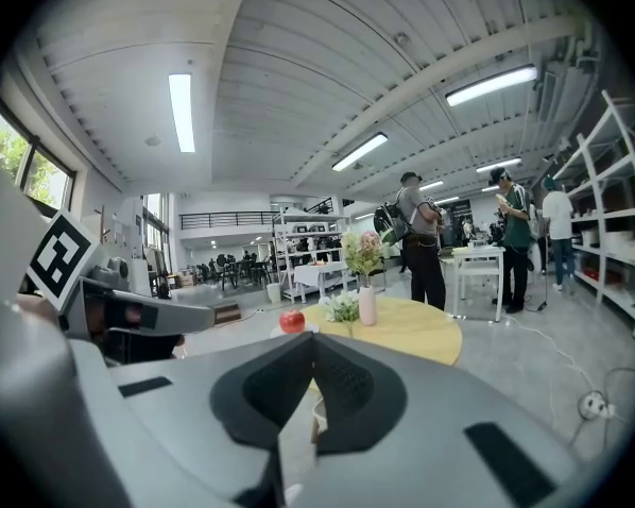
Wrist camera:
> Am I right that the surface at (274,295) is closer to the camera than the surface at (246,135), or not? Reply YES or NO.
NO
> The surface at (408,161) — depth? I need it in m. A rough figure will do.
around 3.2 m
> I'd like the distance from the camera to the surface at (218,170). I need it in m. A rough figure will do.
around 2.8 m
> Estimate how far the surface at (408,161) lies from the surface at (246,135) in the physical scene. I need it in m. A rough figure will do.
around 3.5 m
> how far is it the surface at (274,295) to the surface at (287,147)
I need it in m. A rough figure will do.
around 3.0 m
